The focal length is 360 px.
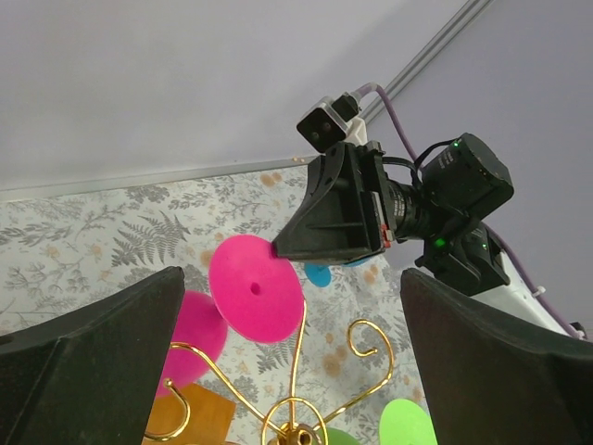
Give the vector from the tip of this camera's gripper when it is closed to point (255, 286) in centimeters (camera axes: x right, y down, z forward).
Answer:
(-2.5, 2.0, 8.7)

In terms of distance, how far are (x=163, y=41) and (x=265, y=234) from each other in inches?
17.06

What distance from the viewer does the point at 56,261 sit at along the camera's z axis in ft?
1.725

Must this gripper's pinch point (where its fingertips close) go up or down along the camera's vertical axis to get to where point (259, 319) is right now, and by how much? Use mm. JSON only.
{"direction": "down", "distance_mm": 38}

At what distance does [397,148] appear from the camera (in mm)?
996

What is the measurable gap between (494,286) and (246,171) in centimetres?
63.2

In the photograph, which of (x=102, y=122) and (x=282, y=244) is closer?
(x=282, y=244)

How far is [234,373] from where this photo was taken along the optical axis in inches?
23.35

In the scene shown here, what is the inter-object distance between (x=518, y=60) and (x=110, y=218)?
881 millimetres

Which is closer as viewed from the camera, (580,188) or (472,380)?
(472,380)

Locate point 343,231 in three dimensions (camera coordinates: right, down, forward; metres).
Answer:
(0.036, 0.003, 0.298)

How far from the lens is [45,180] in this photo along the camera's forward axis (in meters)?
0.574

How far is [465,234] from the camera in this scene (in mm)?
359

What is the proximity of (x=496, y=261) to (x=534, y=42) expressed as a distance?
62.9 cm

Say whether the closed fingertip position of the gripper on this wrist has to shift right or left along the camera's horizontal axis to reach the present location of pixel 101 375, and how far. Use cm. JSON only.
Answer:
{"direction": "left", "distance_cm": 4.5}

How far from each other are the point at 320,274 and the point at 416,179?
19.73 inches

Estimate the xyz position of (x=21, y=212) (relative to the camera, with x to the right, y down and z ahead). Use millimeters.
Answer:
(-415, -22, 533)

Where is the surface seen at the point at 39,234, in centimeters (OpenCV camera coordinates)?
(-38.7, 1.0, 53.1)

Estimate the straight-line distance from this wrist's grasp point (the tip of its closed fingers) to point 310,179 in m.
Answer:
0.194

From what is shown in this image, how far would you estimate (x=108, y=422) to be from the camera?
0.300 ft

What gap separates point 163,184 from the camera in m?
0.711

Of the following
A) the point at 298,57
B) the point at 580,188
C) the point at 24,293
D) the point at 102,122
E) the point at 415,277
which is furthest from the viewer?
the point at 580,188

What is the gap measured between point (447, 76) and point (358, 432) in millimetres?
816

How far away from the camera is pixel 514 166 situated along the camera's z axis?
818 mm

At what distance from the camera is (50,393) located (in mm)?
70

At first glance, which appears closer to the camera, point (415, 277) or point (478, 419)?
point (478, 419)

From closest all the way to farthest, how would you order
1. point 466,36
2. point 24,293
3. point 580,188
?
point 24,293, point 580,188, point 466,36
